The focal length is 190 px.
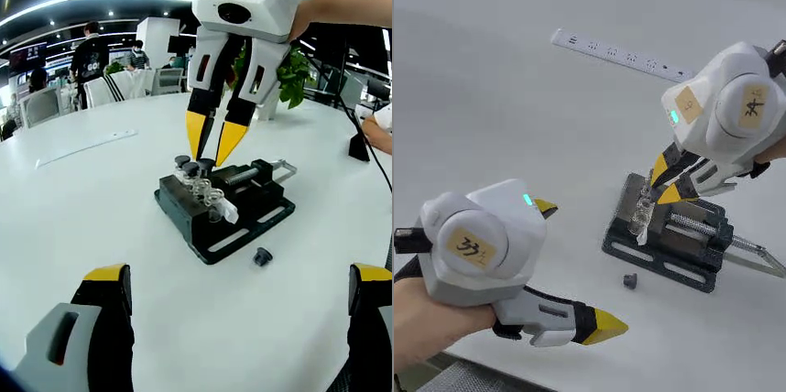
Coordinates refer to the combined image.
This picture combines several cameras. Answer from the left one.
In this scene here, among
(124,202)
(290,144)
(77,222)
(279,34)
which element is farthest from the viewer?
(290,144)

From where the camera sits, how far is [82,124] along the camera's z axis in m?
0.61

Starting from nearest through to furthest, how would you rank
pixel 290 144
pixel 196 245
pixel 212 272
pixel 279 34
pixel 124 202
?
pixel 279 34, pixel 212 272, pixel 196 245, pixel 124 202, pixel 290 144

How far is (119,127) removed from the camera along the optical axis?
1.811 ft

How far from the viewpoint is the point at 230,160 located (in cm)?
37.1

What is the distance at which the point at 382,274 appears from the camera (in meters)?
0.06

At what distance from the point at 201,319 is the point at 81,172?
333mm

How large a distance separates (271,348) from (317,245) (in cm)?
13.7

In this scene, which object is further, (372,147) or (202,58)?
(372,147)

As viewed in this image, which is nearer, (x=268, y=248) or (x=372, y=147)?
(x=268, y=248)

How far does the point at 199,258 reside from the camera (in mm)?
193

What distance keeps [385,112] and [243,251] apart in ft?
3.00

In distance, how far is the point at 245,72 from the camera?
0.14 metres

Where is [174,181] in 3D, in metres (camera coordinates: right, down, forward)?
(-0.026, -0.016, 0.228)

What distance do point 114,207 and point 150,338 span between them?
0.18 m

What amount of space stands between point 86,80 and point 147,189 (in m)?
2.41

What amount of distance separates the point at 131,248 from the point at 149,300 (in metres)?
0.07

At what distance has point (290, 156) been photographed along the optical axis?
0.39 meters

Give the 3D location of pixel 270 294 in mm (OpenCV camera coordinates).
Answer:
(65, 93, 154)

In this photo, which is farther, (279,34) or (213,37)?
(213,37)

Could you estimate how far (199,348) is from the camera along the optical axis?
11.9 centimetres

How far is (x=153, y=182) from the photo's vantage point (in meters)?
0.31

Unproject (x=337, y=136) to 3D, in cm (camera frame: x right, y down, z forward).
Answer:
(53.6, -23.2, 57.5)
